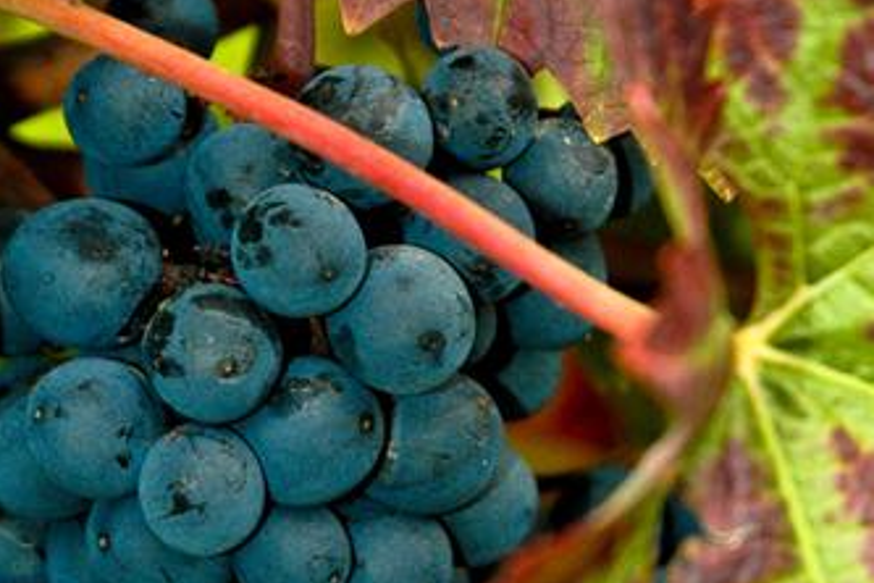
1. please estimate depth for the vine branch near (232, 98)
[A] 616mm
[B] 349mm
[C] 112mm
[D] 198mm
B
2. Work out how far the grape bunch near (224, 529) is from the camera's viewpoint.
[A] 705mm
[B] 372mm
B
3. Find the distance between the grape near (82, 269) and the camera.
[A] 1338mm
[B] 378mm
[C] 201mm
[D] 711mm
B
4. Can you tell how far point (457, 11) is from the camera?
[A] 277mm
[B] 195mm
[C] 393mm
C
